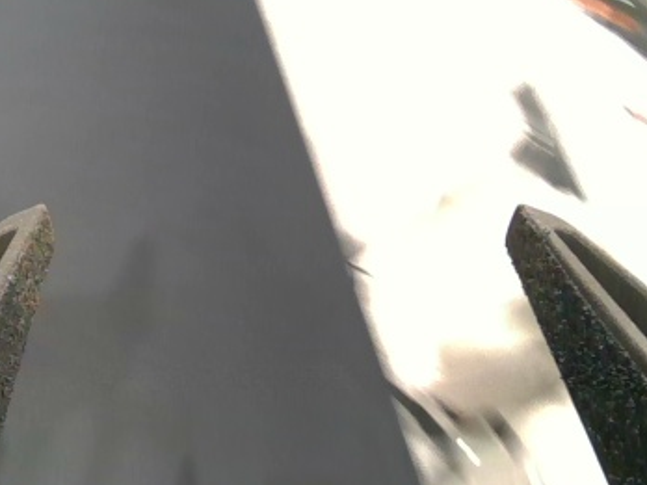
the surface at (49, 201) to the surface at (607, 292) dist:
28.8 centimetres
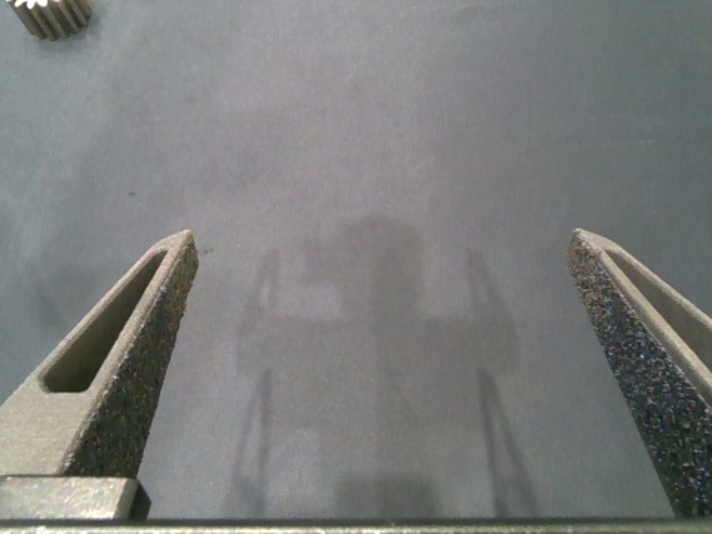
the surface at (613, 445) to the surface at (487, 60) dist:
22.4 centimetres
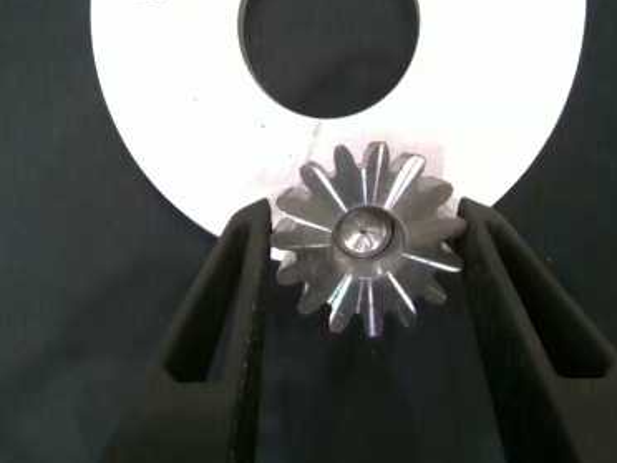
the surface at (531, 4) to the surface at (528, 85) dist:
2.2 centimetres
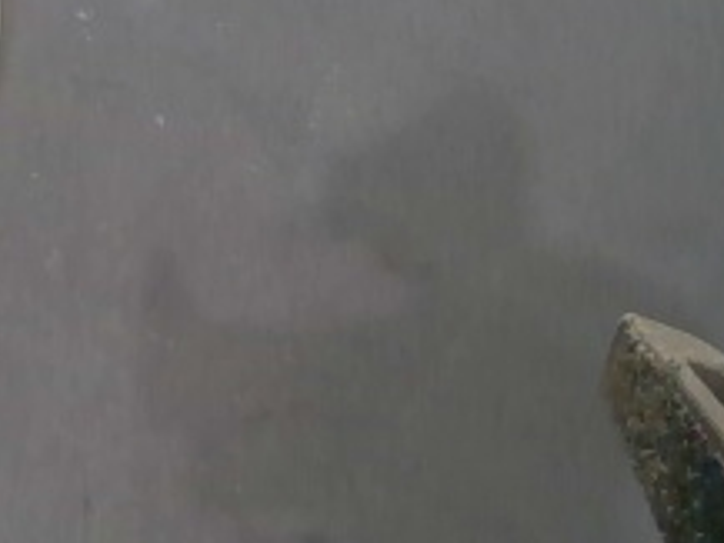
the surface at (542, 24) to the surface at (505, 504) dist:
15.1 centimetres
